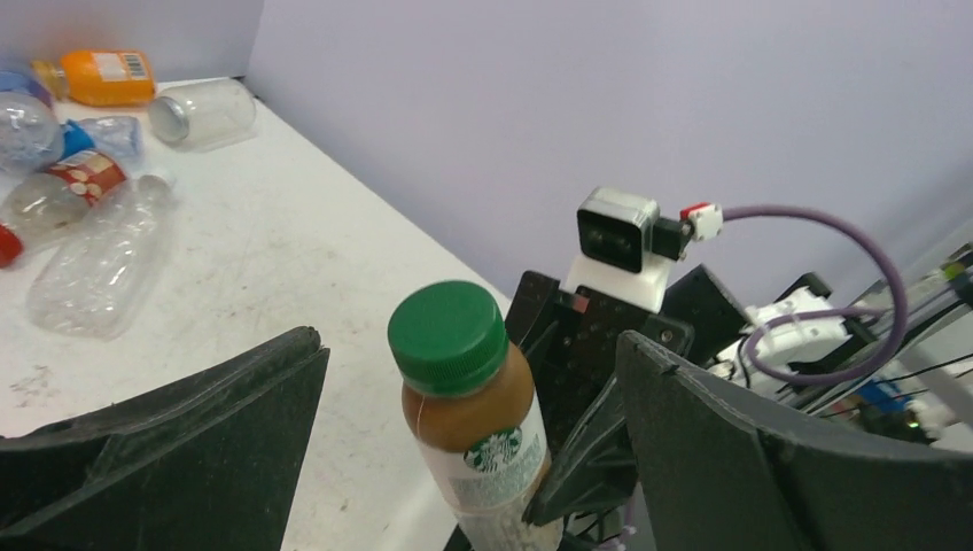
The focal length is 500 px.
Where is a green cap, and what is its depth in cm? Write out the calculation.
Location: (448, 332)
Edge pixels: (396, 360), (502, 318)
Size in pixels = √((502 − 396)² + (360 − 318)²) = 114 px
True size ≈ 3.7 cm
Depth = focal length × true size / size in pixels = 500 × 3.7 / 114 = 16.2 cm
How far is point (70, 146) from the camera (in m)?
0.503
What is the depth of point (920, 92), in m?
0.562
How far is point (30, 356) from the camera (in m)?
0.398
